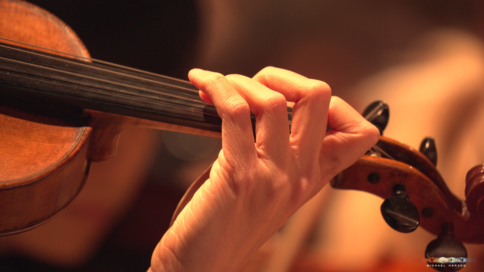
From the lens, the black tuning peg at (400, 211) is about 17.4 cm away.
